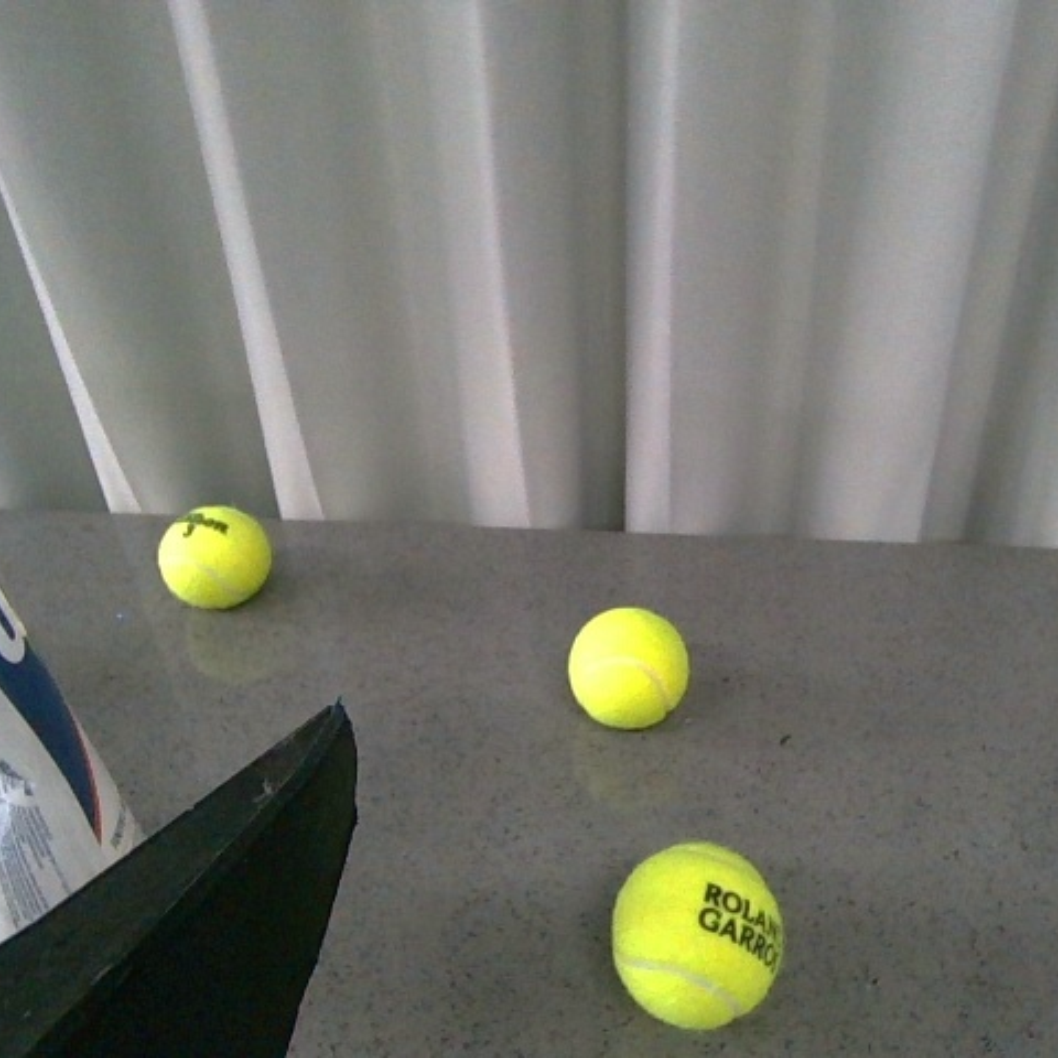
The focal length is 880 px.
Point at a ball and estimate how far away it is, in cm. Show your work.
Position in the image: (695, 924)
Endpoints: (613, 935), (783, 935)
Apparent size = 783 - 613 = 170 px
Physical size ~ 6.6 cm
Distance from the camera = focal length * physical size / apparent size = 880 * 6.6 / 170 = 34.2 cm
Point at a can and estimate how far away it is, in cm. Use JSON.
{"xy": [29, 821], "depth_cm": 28.5}
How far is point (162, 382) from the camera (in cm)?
67.2
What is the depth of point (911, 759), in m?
0.486
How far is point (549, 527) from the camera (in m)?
0.709
